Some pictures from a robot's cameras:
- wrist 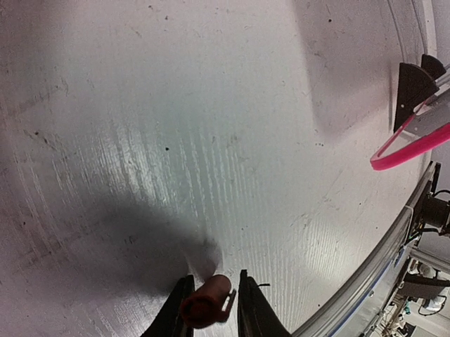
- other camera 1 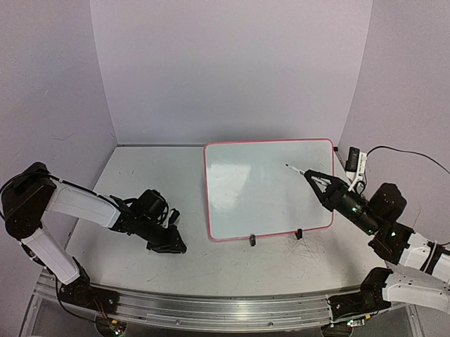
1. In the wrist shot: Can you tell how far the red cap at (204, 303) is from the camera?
About 6.6 cm from the camera.
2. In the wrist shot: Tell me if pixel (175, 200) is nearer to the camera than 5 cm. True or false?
false
